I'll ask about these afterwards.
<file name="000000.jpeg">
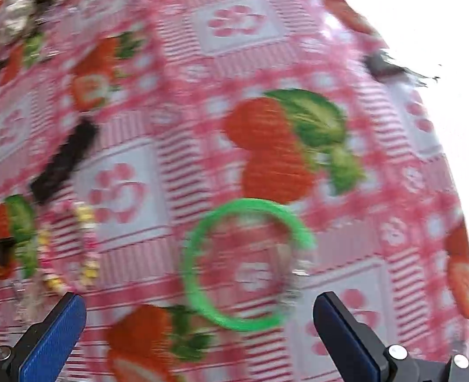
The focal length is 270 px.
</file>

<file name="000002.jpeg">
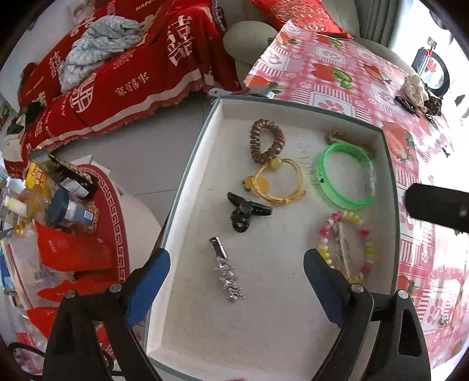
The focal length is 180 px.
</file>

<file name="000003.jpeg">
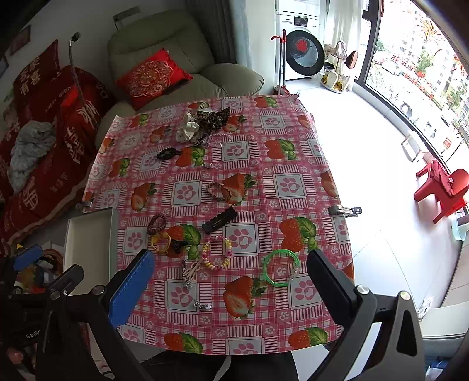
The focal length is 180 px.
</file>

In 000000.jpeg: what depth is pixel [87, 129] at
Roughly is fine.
Around 19 centimetres.
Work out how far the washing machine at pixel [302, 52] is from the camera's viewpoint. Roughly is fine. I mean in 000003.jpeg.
That's 129 centimetres.
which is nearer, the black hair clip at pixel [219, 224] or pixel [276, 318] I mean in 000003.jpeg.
The nearer one is pixel [276, 318].
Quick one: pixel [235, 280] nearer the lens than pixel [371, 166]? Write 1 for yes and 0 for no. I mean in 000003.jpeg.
1
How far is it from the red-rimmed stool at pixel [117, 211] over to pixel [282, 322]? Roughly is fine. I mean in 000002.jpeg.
48 centimetres
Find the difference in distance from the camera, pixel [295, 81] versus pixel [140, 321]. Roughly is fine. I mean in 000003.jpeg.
by 141 centimetres
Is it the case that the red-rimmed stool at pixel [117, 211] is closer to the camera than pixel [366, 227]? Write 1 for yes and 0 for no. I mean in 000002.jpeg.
0
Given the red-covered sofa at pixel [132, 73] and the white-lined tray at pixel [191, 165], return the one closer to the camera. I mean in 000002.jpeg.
The white-lined tray is the nearer one.
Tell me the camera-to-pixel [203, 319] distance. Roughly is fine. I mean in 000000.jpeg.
The depth is 15 centimetres.
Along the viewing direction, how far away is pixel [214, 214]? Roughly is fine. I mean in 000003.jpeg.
41 centimetres, roughly.
